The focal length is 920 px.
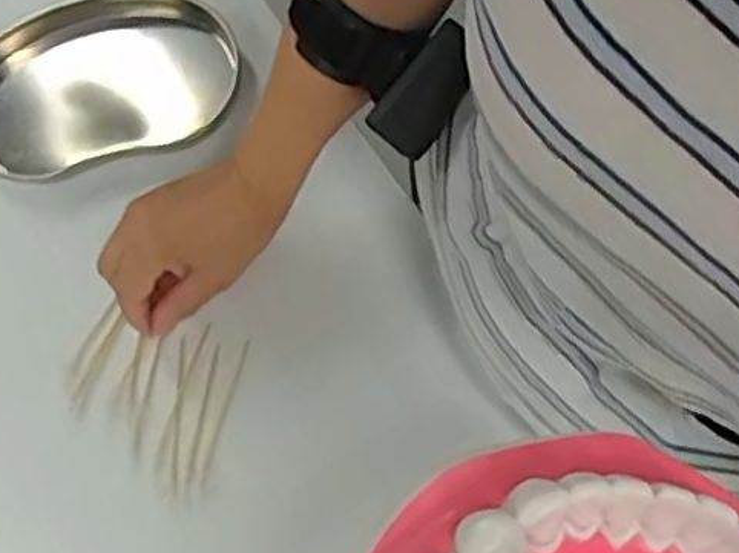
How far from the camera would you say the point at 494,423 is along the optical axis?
0.550 meters

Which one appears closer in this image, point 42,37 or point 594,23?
point 594,23

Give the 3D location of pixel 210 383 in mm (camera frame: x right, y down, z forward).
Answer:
(-100, 68, 584)

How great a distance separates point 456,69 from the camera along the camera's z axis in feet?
1.553

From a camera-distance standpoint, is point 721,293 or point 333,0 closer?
point 721,293

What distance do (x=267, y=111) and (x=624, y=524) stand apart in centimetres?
35.2

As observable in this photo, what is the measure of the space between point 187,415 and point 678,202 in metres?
0.389

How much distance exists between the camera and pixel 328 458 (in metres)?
0.560

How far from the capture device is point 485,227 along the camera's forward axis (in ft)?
1.508

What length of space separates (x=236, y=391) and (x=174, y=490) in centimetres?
7.1

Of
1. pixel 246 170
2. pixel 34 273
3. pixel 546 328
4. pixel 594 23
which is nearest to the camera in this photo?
pixel 594 23

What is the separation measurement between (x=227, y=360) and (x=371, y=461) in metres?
0.113

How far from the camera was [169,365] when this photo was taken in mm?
589

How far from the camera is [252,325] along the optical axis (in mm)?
591

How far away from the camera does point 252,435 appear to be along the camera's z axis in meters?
0.570

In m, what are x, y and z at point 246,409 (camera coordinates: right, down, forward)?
(-0.077, 0.083, 0.577)

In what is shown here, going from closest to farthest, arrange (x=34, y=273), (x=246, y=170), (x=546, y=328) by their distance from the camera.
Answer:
(x=546, y=328) → (x=246, y=170) → (x=34, y=273)

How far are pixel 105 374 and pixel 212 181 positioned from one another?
155 millimetres

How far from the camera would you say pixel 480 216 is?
0.464 meters

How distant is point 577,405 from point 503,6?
231 mm

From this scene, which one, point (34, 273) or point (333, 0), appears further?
point (34, 273)

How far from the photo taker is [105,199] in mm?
624

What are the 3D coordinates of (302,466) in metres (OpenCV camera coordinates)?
(-0.041, 0.115, 0.560)
